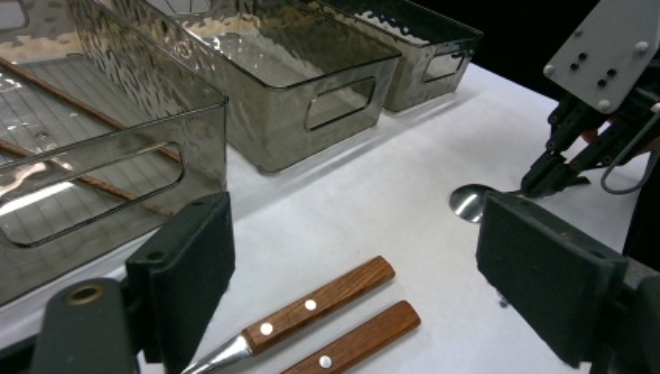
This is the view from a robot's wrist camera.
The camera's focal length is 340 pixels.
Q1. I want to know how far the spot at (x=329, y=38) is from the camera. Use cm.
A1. 35.8 centimeters.

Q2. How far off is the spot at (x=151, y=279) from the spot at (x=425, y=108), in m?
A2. 0.388 meters.

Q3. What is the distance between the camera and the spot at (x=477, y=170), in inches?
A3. 12.8 inches.

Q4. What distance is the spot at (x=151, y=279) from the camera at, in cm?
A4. 6.1 centimeters.

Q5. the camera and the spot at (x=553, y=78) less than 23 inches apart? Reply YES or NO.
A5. YES.

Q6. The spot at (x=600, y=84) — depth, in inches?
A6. 9.3 inches.

